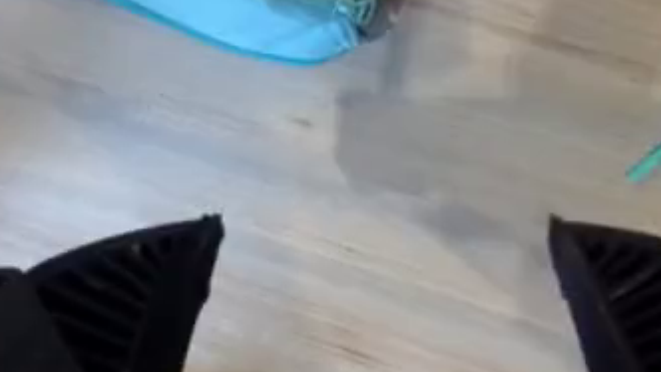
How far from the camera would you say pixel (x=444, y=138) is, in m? ~0.380 meters
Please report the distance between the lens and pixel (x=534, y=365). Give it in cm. ~40.8 centimeters
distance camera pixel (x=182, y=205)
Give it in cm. ~42.3 centimeters
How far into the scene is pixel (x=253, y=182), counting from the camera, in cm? ~41.0 centimeters
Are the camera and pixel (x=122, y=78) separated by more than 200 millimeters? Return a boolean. True
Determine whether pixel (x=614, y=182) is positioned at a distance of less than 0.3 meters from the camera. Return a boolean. False
